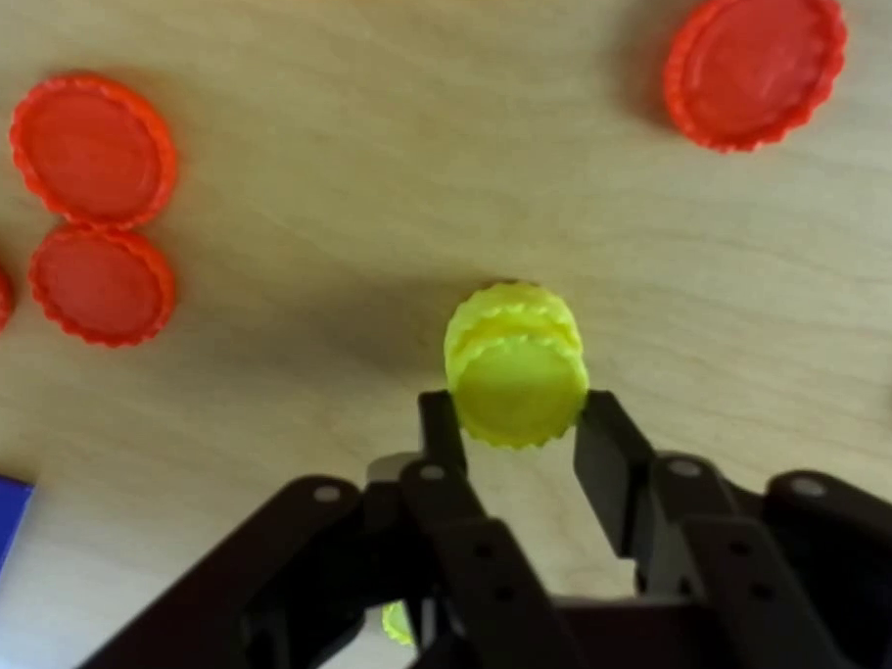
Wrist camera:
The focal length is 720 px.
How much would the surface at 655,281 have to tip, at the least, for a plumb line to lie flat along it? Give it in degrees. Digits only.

90

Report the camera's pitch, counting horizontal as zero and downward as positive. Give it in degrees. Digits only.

54

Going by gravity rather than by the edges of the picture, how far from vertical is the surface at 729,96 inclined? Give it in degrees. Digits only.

89

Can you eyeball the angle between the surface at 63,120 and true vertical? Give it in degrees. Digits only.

89

